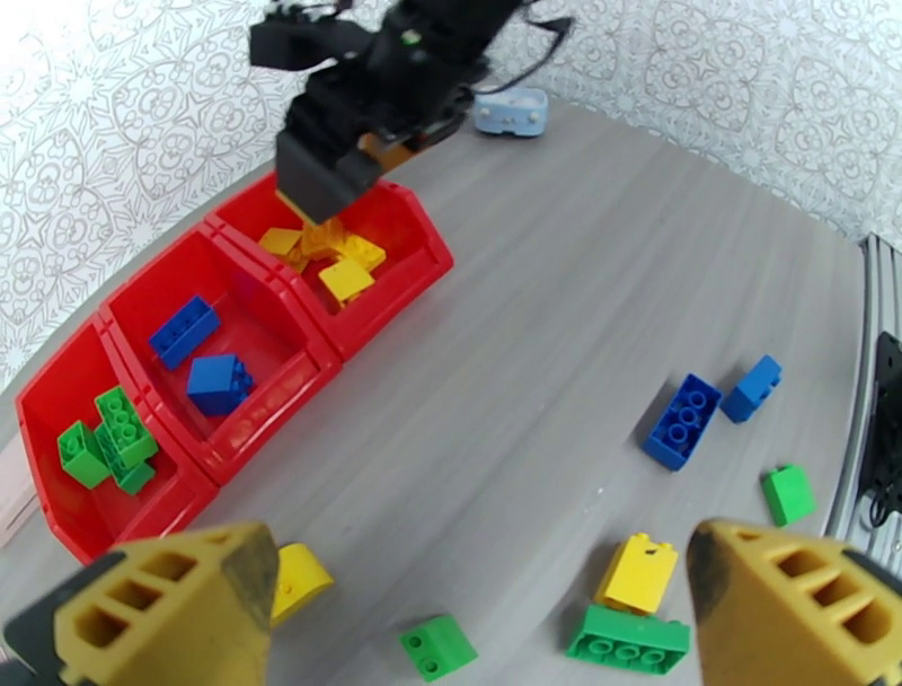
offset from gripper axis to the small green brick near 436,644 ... 2.0 cm to the left / 15.0 cm down
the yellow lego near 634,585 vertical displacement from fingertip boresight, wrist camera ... 13.6 cm down
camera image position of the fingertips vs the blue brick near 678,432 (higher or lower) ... lower
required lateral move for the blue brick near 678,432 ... right
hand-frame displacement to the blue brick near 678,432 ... 13.6 cm to the right / 10.8 cm down / 16.5 cm forward
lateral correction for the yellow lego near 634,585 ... 8.6 cm to the right
